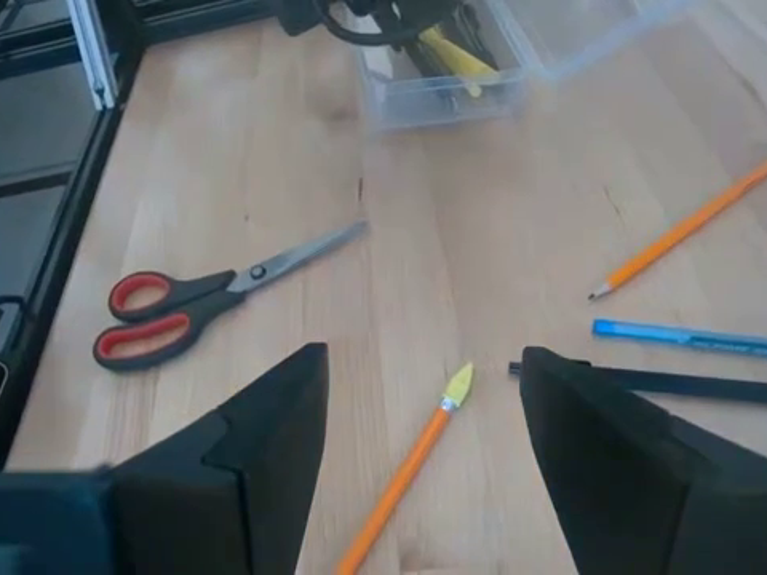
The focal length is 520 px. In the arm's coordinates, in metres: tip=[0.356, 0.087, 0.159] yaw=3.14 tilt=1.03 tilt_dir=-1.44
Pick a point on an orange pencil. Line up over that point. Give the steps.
Orange pencil: at (408, 467)
Spot straight below the gripper: (481, 541)
Offset right in the picture ≈ -0.032 m
Offset up in the picture ≈ 0.035 m
Picture right, in the arm's axes = (cos(yaw), sin(yaw)) = (cos(3.14), sin(3.14)) = (-1.000, 0.002)
Picture up, in the arm's axes = (-sin(yaw), cos(yaw)) = (-0.002, -1.000)
Move = offset right × picture right + offset up × picture up = -0.032 × (-1.000, 0.002) + 0.035 × (-0.002, -1.000) = (0.032, -0.035) m
New position = tip + move = (0.356, 0.087) + (0.032, -0.035) = (0.388, 0.052) m
Length of the move = √(0.032² + (-0.035)²) = 0.047 m
Already lined up (within 0.02 m)? 0.047 ≥ 0.02, so no
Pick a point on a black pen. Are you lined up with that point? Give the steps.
Black pen: at (667, 384)
Spot straight below the gripper: (481, 541)
Offset right in the picture ≈ 0.101 m
Offset up in the picture ≈ 0.068 m
Picture right, in the arm's axes = (cos(yaw), sin(yaw)) = (cos(3.14), sin(3.14)) = (-1.000, 0.002)
Picture up, in the arm's axes = (-sin(yaw), cos(yaw)) = (-0.002, -1.000)
Move = offset right × picture right + offset up × picture up = 0.101 × (-1.000, 0.002) + 0.068 × (-0.002, -1.000) = (-0.101, -0.068) m
New position = tip + move = (0.356, 0.087) + (-0.101, -0.068) = (0.255, 0.019) m
Length of the move = √((-0.101)² + (-0.068)²) = 0.122 m
Lined up (within 0.02 m)? 0.122 ≥ 0.02, so no
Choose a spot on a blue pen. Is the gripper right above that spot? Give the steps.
Blue pen: at (739, 339)
Spot straight below the gripper: (481, 541)
Offset right in the picture ≈ 0.143 m
Offset up in the picture ≈ 0.089 m
Picture right, in the arm's axes = (cos(yaw), sin(yaw)) = (cos(3.14), sin(3.14)) = (-1.000, 0.002)
Picture up, in the arm's axes = (-sin(yaw), cos(yaw)) = (-0.002, -1.000)
Move = offset right × picture right + offset up × picture up = 0.143 × (-1.000, 0.002) + 0.089 × (-0.002, -1.000) = (-0.143, -0.089) m
New position = tip + move = (0.356, 0.087) + (-0.143, -0.089) = (0.213, -0.002) m
Length of the move = √((-0.143)² + (-0.089)²) = 0.168 m
Lined up (within 0.02 m)? 0.168 ≥ 0.02, so no
